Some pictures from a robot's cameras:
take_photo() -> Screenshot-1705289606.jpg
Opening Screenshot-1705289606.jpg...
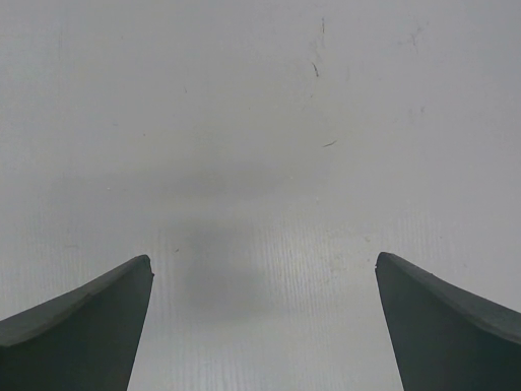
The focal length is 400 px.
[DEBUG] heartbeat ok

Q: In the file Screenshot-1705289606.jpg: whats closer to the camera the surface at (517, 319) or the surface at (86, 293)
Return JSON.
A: {"estimate": "surface at (517, 319)"}
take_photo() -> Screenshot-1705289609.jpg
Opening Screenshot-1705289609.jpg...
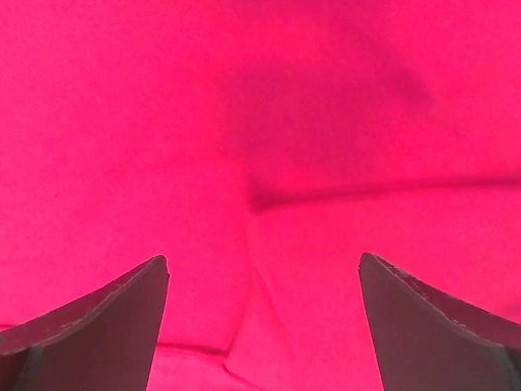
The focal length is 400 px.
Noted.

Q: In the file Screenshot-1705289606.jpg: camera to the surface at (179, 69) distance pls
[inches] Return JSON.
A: {"estimate_in": 13.6}
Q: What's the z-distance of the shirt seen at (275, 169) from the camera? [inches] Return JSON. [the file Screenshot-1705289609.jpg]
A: {"estimate_in": 8.0}
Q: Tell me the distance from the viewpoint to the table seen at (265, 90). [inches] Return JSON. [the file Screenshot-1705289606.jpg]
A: {"estimate_in": 13.9}
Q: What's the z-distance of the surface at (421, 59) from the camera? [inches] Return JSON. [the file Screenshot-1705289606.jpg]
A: {"estimate_in": 14.7}
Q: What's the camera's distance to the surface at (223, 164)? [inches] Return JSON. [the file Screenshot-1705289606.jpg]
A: {"estimate_in": 13.4}
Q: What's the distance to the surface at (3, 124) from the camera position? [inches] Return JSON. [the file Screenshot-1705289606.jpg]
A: {"estimate_in": 12.8}
